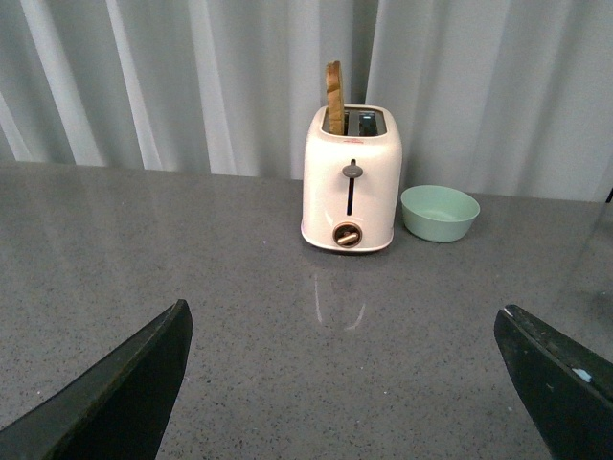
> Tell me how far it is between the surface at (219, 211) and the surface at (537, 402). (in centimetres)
Around 61.7 cm
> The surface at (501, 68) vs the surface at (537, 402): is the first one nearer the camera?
No
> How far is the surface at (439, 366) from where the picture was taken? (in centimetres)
Around 38.3 cm
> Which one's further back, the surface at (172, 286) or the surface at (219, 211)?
The surface at (219, 211)
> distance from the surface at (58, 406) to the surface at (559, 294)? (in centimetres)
Around 55.8 cm
